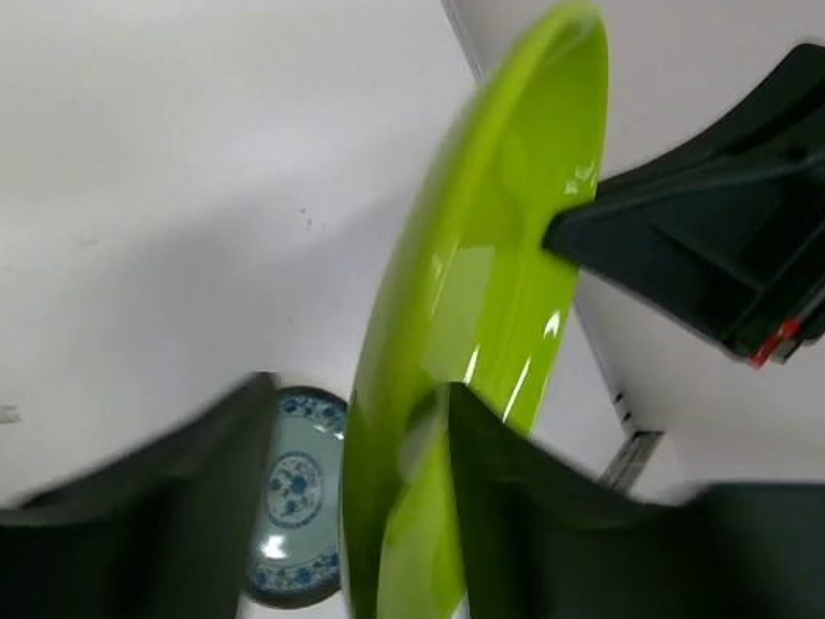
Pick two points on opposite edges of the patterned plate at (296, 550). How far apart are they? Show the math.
Real size ≈ 15.1 cm
Edges: (292, 606), (303, 386)
Size in pixels = √((303 - 292)² + (606 - 386)²) = 220 px
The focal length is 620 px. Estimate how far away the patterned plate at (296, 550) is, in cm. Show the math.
Distance from the camera = focal length × real size / size in pixels = 620 × 15.1 / 220 = 42.6 cm
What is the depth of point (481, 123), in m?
0.119
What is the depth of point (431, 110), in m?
0.610
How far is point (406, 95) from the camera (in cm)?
59.0
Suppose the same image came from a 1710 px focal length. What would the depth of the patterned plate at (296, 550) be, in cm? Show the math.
Distance from the camera = focal length × real size / size in pixels = 1710 × 15.1 / 220 = 117.4 cm
